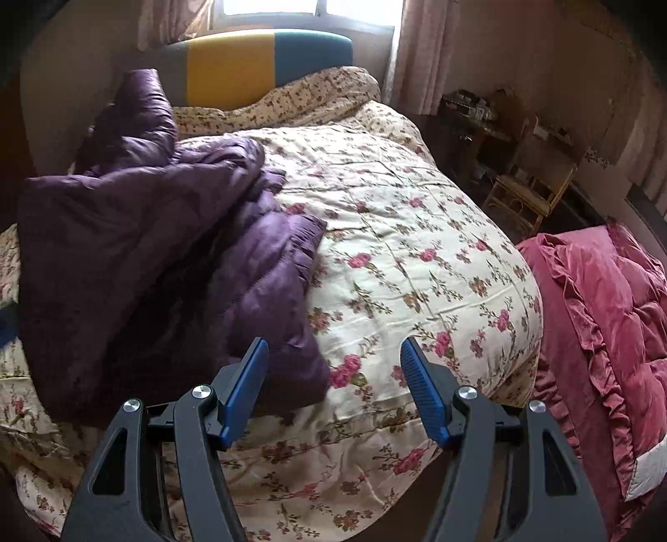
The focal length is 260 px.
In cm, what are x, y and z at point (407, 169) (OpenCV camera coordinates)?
(14.3, -21.0, 44.6)

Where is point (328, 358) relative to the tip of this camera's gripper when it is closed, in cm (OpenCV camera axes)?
(-0.5, 2.7, 6.9)

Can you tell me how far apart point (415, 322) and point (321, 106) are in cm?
105.9

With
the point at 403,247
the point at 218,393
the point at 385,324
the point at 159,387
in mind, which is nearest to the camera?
the point at 218,393

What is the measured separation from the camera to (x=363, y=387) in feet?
0.613

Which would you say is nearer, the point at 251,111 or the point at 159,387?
the point at 159,387

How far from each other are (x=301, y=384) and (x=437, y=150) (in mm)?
1702

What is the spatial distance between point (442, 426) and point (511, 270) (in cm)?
31.8

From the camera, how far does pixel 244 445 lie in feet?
0.494

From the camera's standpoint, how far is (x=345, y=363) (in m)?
0.197

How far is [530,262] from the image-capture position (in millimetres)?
471

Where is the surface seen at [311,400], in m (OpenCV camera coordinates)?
(-0.014, 0.078, 0.150)

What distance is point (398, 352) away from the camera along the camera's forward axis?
0.681 ft

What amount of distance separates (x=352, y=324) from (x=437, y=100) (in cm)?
154.0

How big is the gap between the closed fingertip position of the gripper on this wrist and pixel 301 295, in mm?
58

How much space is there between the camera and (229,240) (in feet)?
0.612

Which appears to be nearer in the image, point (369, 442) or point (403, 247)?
point (369, 442)

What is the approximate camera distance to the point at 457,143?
1.293 meters

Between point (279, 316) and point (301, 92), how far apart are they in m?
1.099

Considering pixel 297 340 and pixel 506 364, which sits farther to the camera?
pixel 506 364

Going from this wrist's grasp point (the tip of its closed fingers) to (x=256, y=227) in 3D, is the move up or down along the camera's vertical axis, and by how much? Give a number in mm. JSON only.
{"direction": "up", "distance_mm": 79}

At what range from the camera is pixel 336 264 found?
0.868ft

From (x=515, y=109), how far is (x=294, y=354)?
204.0cm

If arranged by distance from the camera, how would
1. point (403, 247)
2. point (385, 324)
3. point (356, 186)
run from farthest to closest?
point (356, 186)
point (403, 247)
point (385, 324)

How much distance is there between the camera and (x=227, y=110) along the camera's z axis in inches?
32.48

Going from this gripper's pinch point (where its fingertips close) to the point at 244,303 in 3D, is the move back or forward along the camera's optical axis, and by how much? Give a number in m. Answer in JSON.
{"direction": "forward", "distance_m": 0.027}

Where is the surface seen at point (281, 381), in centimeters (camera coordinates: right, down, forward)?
(-3.0, 6.0, 14.0)
